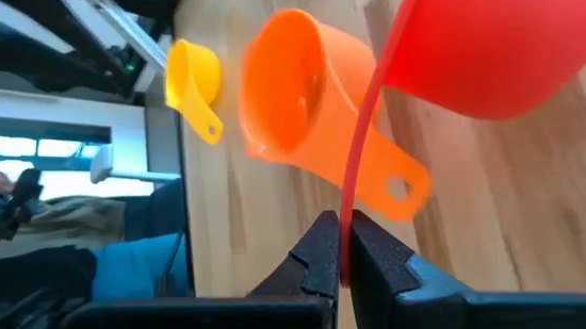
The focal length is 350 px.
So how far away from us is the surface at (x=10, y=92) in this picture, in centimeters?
Looks like 306.8 centimeters.
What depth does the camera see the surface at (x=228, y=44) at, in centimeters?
Around 36.7 centimeters.
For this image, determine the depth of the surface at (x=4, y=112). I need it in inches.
I'd estimate 118.7 inches.
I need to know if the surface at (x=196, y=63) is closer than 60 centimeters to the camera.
yes
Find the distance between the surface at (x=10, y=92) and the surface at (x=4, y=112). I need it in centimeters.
Roughly 18.9 centimeters in a straight line.
